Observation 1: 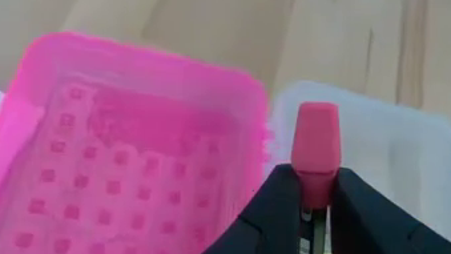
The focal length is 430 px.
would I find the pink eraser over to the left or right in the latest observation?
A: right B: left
A
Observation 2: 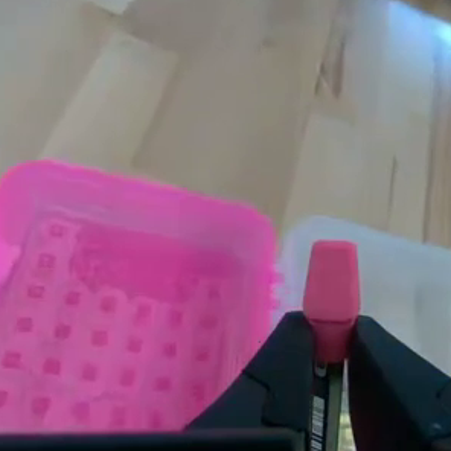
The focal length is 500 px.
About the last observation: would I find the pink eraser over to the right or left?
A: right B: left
A
